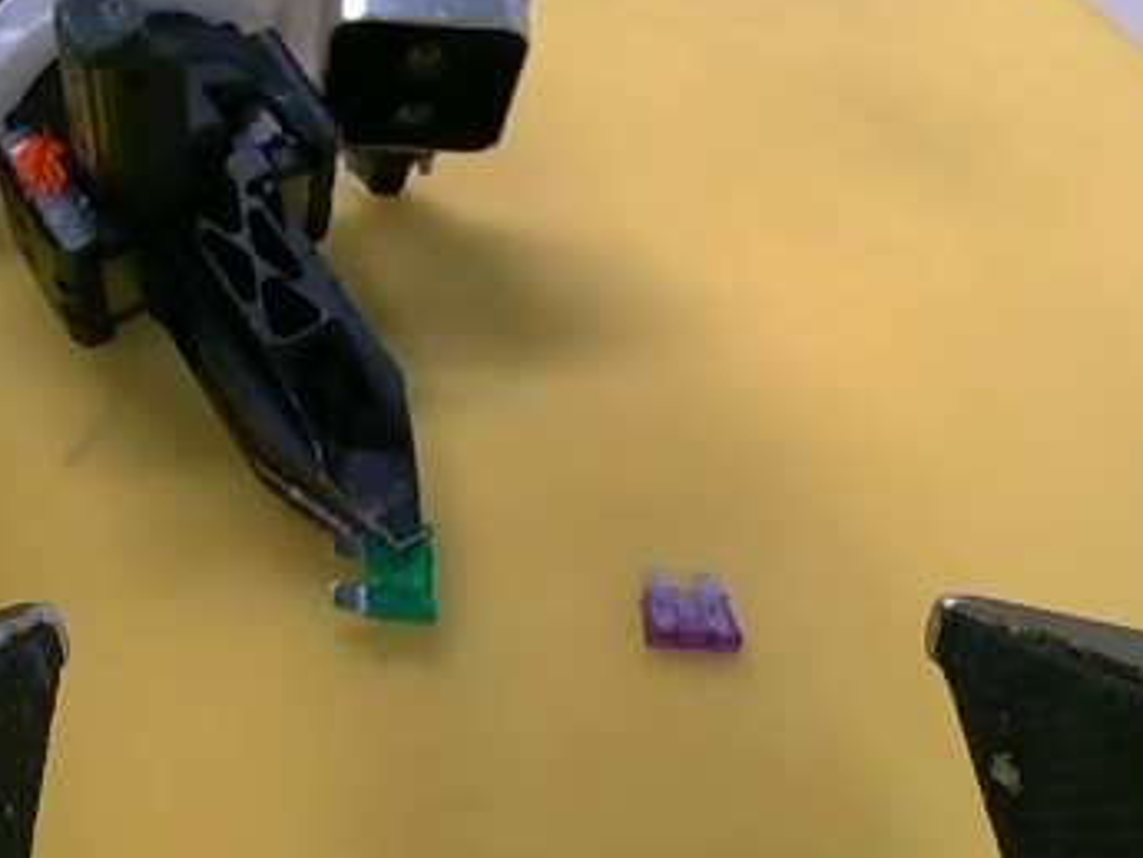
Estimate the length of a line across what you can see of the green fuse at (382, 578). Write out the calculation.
Actual size ≈ 1.8 cm
Edges: (338, 581), (434, 576)
Size in pixels = √((434 - 338)² + (581 - 576)²) = 96 px
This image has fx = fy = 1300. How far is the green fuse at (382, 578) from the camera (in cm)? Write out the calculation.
Distance = focal length × actual size / size in pixels = 1300 × 1.8 / 96 = 24.4 cm
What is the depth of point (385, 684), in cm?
22.6
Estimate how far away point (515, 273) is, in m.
0.313
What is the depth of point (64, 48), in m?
0.213
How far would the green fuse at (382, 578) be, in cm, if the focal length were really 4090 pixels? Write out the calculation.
Distance = focal length × actual size / size in pixels = 4090 × 1.8 / 96 = 76.7 cm
